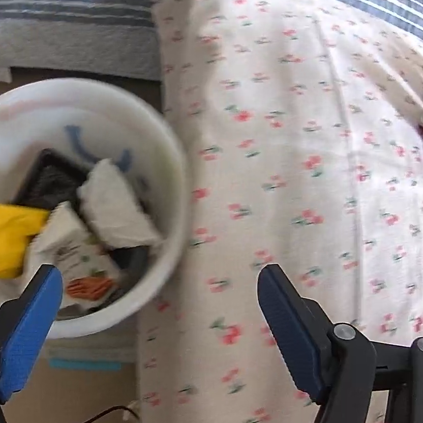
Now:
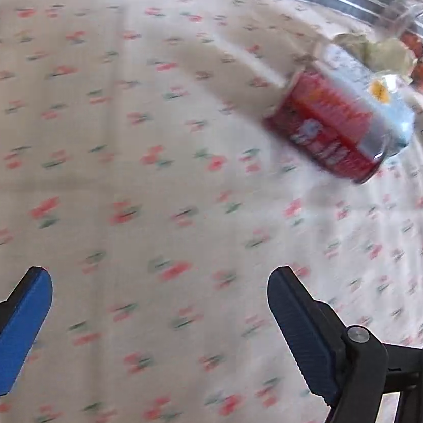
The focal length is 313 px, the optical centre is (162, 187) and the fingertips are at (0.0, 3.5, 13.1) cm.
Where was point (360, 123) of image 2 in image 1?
out of view
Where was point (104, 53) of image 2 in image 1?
[318, 53]
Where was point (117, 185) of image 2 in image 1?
[356, 155]
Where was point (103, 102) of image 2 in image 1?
[330, 91]
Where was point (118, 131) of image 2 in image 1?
[347, 116]
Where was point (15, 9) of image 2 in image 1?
out of view
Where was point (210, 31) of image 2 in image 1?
[375, 54]
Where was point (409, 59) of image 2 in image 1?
out of view
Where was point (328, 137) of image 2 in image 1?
out of view
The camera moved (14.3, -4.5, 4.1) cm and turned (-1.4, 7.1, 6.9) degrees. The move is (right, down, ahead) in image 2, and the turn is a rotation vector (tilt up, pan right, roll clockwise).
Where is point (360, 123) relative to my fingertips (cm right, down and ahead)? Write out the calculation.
Same point in image 1: out of view, so can't triangulate
Estimated depth ≈ 17.5 cm
Right of the camera ≈ 13.2 cm
Down from the camera ≈ -4.3 cm
Offset = (right, down, depth) - fingertips = (13.2, -4.3, 17.5) - (0.0, 3.5, 13.1) = (13.2, -7.8, 4.4) cm
Would the fingertips close on that exact spot? no
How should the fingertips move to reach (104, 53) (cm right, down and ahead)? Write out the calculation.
Same point in image 1: (318, 53)
Lens distortion: too large to triangulate
Estimated depth ≈ 22.1 cm
Right of the camera ≈ -4.4 cm
Down from the camera ≈ -10.3 cm
Offset = (right, down, depth) - fingertips = (-4.4, -10.3, 22.1) - (0.0, 3.5, 13.1) = (-4.4, -13.8, 9.0) cm
Would the fingertips close on that exact spot? no
